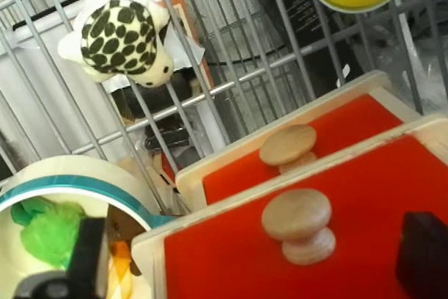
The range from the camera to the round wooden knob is 203 mm.
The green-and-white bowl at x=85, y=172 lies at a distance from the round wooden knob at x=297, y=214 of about 160 mm.
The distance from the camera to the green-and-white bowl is 329 mm.
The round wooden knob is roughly 23 mm across.
